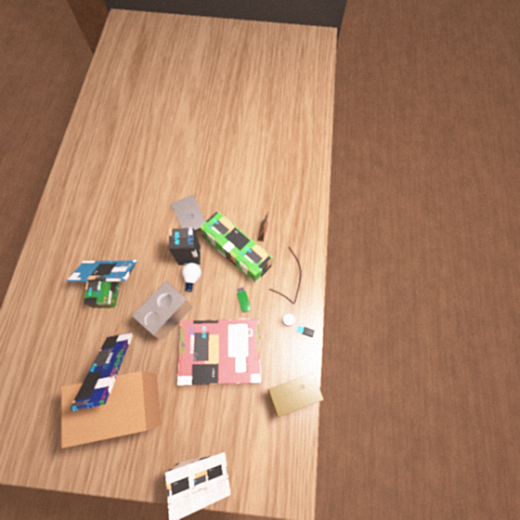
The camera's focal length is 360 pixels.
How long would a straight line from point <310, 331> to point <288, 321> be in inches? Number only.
1.9
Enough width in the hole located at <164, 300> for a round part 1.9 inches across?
no
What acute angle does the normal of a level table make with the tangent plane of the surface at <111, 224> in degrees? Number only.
90
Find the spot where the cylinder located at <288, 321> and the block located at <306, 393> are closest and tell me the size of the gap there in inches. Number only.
3.7
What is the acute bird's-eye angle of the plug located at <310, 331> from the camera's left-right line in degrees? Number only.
19
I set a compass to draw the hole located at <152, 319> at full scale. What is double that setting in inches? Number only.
1.1
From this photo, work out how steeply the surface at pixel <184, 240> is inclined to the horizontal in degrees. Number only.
0
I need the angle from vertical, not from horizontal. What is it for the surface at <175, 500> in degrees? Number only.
43
